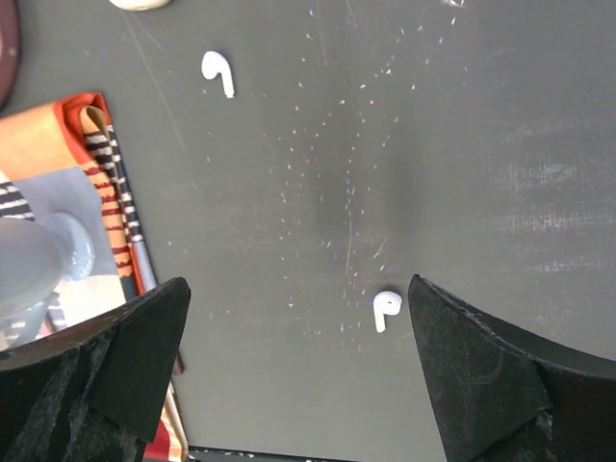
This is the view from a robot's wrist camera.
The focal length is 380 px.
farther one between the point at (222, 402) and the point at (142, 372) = point at (222, 402)
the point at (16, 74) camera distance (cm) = 32
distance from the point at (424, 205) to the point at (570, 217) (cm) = 8
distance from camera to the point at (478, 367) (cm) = 9
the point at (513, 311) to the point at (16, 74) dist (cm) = 43
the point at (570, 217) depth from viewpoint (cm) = 22
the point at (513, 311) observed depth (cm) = 24
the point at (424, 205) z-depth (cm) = 24
